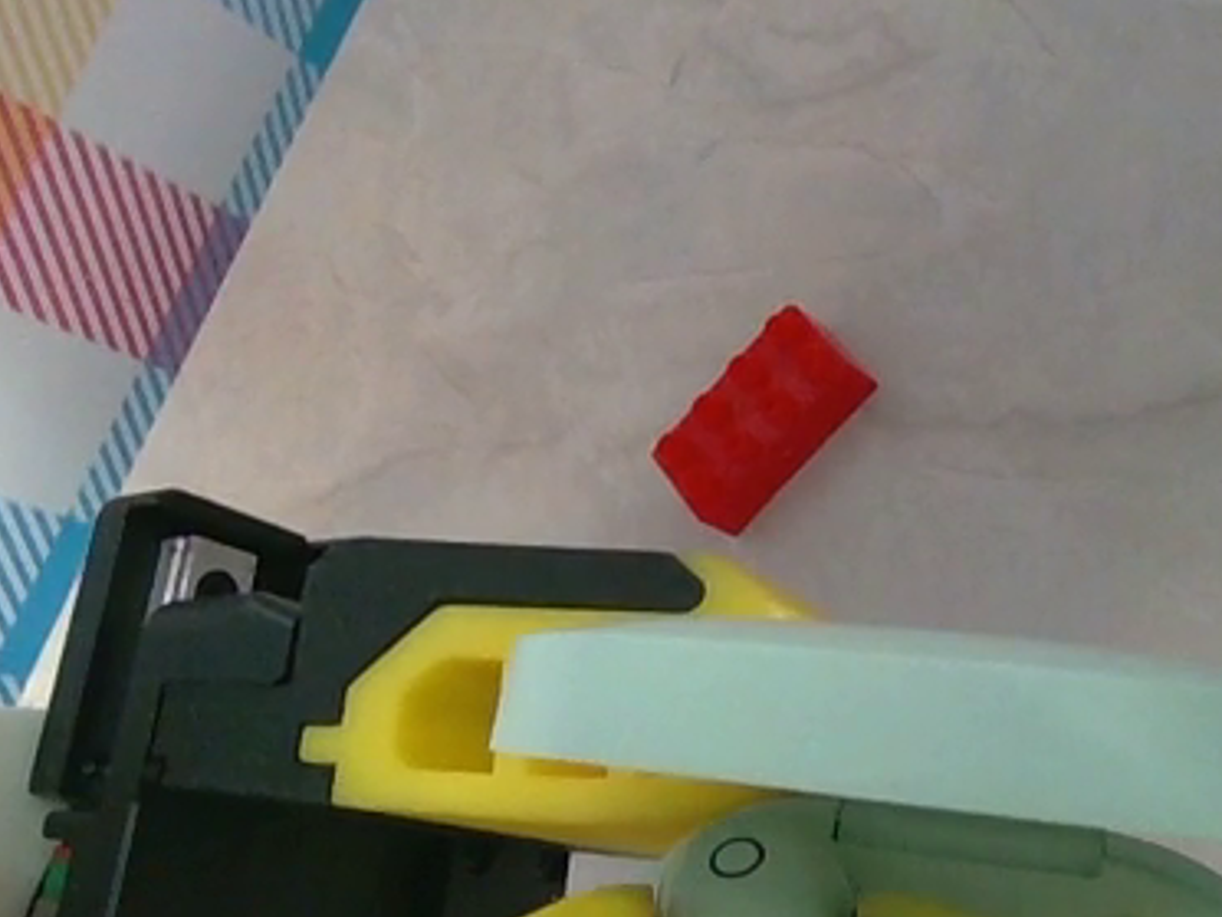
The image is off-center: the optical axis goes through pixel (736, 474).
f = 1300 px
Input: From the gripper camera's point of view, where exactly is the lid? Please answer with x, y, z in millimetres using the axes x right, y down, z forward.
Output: 11, 14, 67
